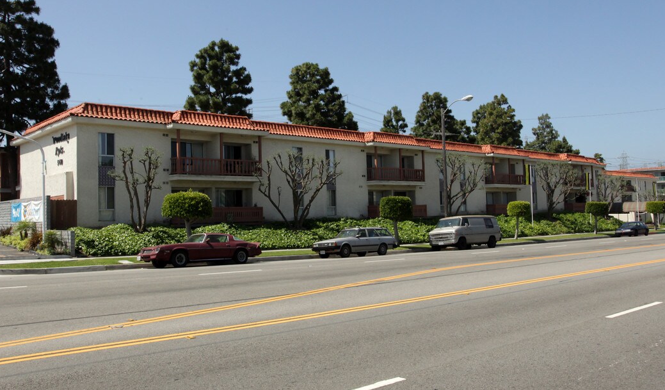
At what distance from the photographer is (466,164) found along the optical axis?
50.6 m

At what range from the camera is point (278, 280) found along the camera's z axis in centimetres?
1602

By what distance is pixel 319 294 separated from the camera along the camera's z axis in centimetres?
1272

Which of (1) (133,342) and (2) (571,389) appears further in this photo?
(1) (133,342)

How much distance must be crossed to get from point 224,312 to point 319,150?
30.4 meters

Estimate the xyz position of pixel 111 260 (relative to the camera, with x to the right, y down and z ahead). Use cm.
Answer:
(-880, 263, 2342)

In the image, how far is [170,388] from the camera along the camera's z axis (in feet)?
19.3

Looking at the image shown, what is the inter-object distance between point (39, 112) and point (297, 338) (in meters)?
45.3

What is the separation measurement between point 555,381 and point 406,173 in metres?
39.3

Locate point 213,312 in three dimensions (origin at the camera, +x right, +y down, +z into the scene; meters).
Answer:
(-2.12, 2.08, 10.47)

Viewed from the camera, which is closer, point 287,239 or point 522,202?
point 287,239

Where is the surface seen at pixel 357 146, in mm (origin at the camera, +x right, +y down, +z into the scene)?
(1815, -3497, 42776)

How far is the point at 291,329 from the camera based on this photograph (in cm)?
886

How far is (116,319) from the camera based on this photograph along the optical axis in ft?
31.8

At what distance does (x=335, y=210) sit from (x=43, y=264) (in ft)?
74.6

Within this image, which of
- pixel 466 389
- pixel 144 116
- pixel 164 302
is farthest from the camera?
pixel 144 116

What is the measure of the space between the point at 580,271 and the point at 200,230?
19957mm

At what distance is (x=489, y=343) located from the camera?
313 inches

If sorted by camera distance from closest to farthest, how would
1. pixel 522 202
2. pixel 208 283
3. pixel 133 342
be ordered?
1. pixel 133 342
2. pixel 208 283
3. pixel 522 202

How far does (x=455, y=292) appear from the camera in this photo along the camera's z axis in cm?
1293

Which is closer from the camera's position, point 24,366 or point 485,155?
point 24,366

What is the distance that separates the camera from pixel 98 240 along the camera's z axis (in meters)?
26.0

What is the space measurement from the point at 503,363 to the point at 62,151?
30.1 m
